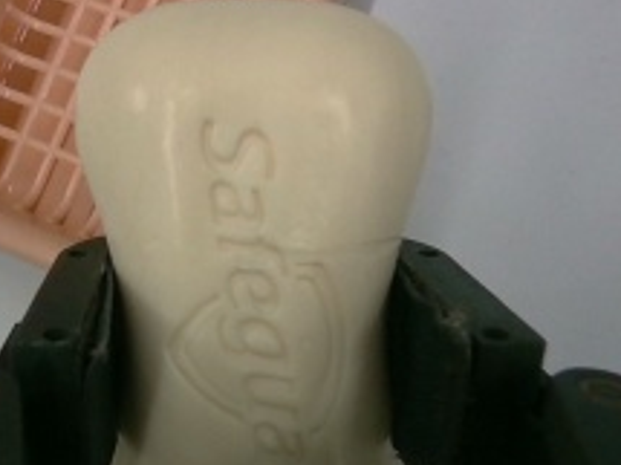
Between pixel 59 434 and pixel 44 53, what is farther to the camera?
pixel 44 53

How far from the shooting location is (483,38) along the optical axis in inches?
7.05

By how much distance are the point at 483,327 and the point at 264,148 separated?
32 mm

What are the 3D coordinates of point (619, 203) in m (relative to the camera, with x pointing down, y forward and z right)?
(-0.007, 0.175, 0.077)

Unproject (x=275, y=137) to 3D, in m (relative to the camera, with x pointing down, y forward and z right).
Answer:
(-0.011, 0.072, -0.004)

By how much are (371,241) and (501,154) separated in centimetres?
10.6

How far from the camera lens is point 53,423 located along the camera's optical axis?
0.067 metres

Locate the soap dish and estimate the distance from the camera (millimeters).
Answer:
[59,82], 159 millimeters

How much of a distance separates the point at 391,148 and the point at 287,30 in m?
0.019

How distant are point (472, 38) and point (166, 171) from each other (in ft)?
0.428

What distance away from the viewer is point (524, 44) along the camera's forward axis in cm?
17.9

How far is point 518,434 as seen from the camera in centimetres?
7.5

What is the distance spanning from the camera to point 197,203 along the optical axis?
0.072 metres

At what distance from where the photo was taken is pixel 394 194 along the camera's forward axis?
79mm

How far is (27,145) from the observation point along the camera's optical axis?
154 millimetres

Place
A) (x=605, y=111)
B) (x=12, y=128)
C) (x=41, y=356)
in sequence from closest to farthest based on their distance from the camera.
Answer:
(x=41, y=356) → (x=12, y=128) → (x=605, y=111)

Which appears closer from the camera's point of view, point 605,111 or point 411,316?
point 411,316

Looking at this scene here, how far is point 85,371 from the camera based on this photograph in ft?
0.220
